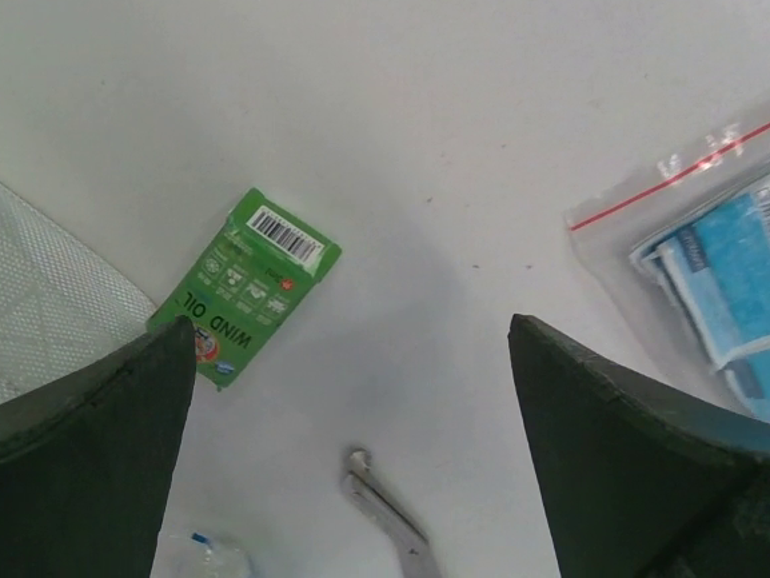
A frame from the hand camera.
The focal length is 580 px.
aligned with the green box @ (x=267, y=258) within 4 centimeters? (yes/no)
yes
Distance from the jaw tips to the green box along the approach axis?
2.6 centimeters
